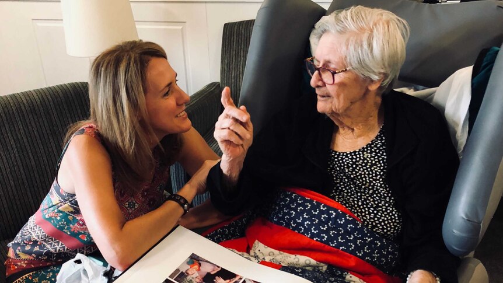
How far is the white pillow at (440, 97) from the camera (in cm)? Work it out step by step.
Opposite edges: (460, 68), (460, 158)
Actual span: about 24.3 cm
Apparent span = 158 - 68 = 90 px
Focal length: about 380 px
Depth = focal length * actual span / apparent span = 380 * 24.3 / 90 = 102.6 cm
